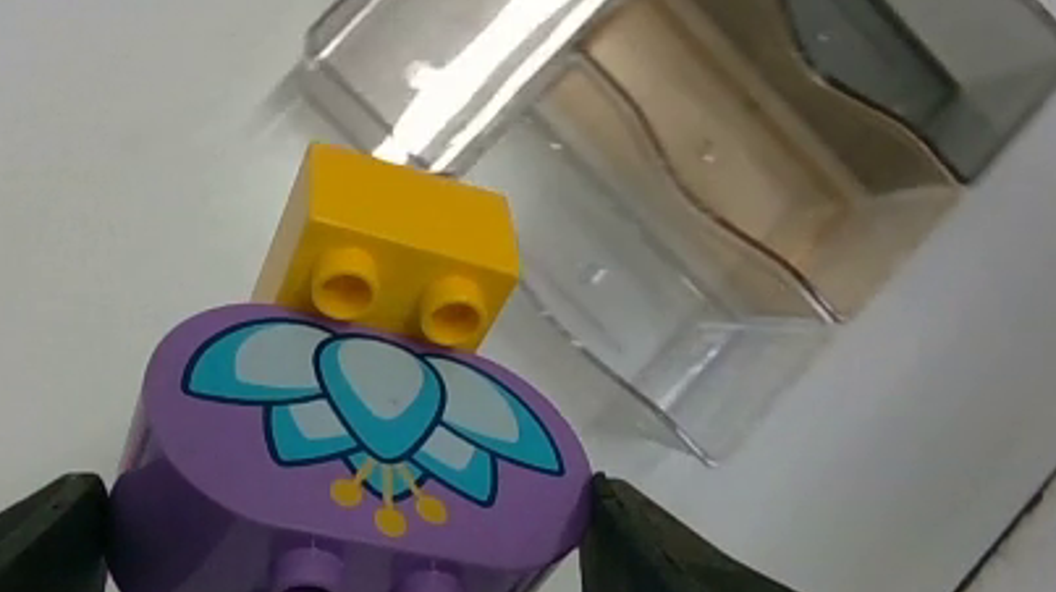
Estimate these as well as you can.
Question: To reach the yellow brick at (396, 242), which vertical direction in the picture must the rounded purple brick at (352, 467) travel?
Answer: Up

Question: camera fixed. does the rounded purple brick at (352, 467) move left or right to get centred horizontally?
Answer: Right

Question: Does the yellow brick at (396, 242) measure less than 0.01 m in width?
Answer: No

